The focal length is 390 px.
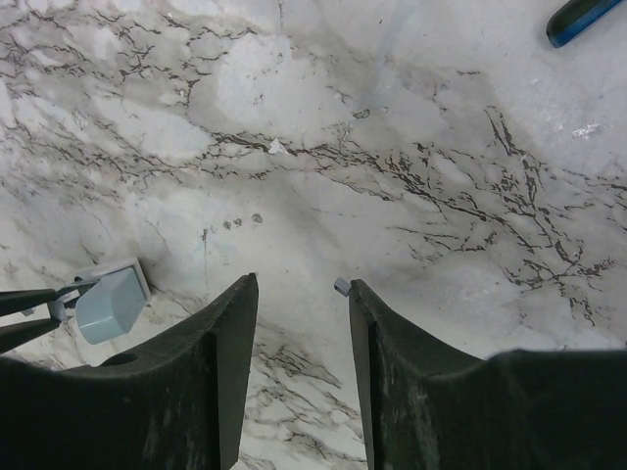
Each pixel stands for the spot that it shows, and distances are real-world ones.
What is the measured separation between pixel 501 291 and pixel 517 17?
10.7 centimetres

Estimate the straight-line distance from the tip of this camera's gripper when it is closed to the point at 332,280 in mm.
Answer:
46

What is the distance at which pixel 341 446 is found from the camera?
8.75 inches

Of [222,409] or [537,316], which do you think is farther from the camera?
[537,316]

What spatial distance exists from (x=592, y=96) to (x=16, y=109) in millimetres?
299

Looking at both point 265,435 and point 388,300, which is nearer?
point 388,300

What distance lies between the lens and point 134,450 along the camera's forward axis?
0.058m

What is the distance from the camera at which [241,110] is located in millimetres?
183

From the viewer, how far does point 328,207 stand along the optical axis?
0.182 meters

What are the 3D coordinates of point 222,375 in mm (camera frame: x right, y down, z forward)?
(-24, 35, 97)

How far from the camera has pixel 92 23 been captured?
0.644 ft

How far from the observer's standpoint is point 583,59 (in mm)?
134

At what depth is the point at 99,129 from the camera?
214 mm

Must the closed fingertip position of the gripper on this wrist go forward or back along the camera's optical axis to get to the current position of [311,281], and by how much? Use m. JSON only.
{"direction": "forward", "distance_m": 0.048}

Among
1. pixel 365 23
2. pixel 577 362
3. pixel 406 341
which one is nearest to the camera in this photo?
pixel 577 362

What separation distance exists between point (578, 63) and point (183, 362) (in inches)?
6.25

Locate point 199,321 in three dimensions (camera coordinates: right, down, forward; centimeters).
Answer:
(-3.1, 2.2, 10.0)

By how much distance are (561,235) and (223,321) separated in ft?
0.443

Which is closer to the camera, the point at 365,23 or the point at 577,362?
the point at 577,362

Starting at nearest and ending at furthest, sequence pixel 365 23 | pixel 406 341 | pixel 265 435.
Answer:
pixel 406 341 → pixel 365 23 → pixel 265 435

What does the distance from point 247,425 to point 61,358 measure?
0.160 m

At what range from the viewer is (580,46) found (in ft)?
0.437

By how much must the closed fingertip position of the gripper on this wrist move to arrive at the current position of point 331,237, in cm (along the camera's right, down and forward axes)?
(1.3, -2.0, 3.7)

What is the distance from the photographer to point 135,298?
19.1 cm

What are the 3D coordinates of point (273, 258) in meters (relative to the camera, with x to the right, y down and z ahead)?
(-0.022, 0.010, 0.200)

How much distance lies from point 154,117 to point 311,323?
13.6 centimetres

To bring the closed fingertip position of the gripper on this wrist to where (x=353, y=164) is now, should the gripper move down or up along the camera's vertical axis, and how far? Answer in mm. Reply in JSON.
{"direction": "up", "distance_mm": 53}
